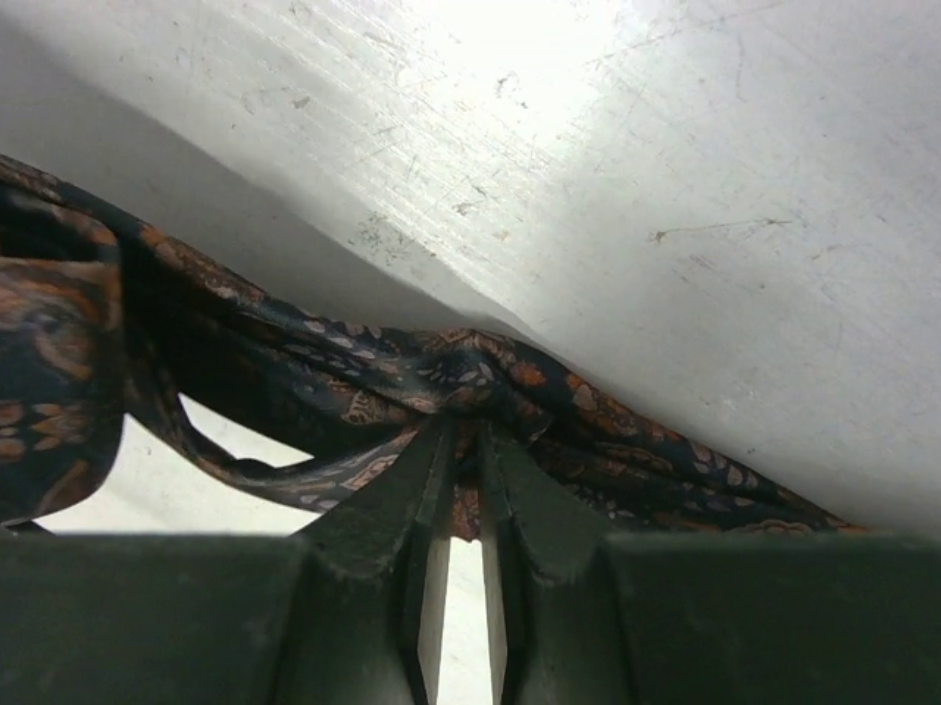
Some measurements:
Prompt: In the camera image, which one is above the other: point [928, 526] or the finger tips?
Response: the finger tips

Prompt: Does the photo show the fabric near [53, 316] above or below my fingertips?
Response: above

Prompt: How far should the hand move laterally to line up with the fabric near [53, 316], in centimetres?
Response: left: 6.5

